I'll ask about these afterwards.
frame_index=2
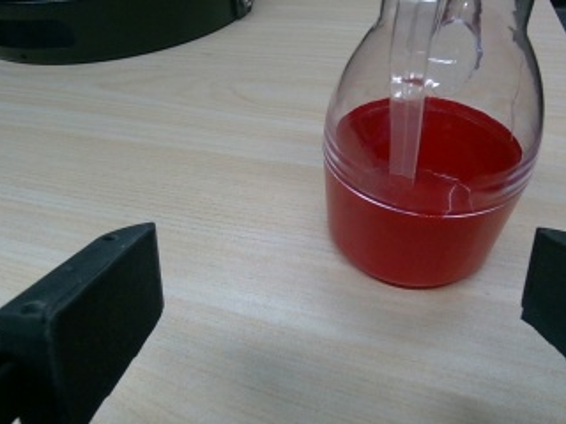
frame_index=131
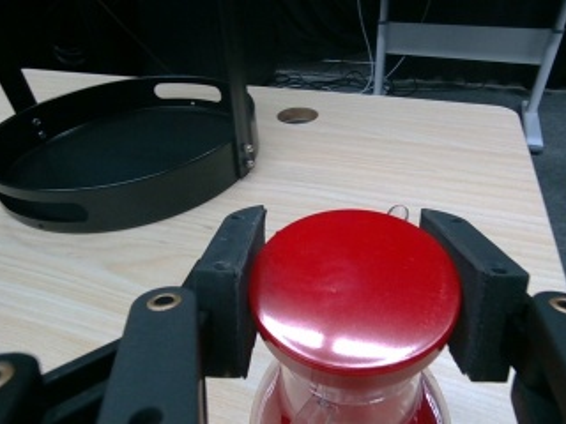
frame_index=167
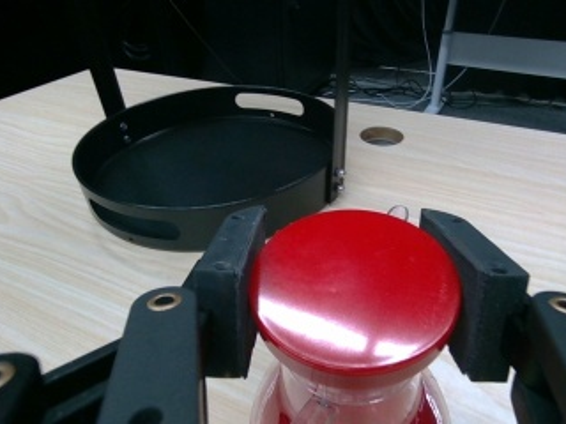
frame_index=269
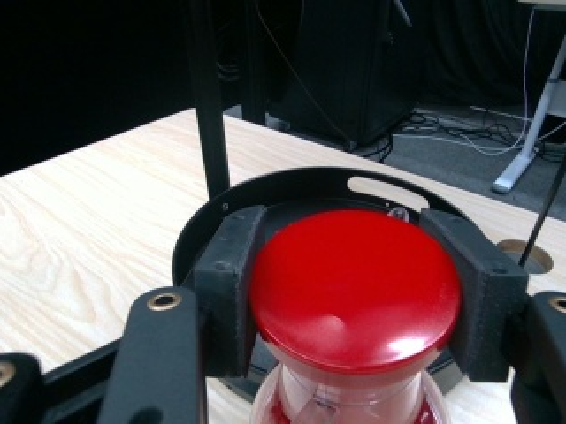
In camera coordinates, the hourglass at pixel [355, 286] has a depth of 7.3 cm.
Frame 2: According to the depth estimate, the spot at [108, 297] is 6.9 cm from the camera.
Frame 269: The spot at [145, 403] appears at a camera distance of 4.9 cm.
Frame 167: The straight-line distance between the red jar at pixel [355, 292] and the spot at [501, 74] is 229.4 cm.
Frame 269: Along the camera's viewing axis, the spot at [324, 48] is 165.7 cm out.
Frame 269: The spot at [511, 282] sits 6.7 cm from the camera.
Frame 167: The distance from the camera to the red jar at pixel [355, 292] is 7.1 cm.
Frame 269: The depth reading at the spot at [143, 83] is 117.8 cm.
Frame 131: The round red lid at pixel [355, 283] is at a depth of 7.3 cm.
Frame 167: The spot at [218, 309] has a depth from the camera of 7.2 cm.
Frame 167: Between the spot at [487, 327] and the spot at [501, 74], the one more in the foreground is the spot at [487, 327].
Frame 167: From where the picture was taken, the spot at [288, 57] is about 176.8 cm away.
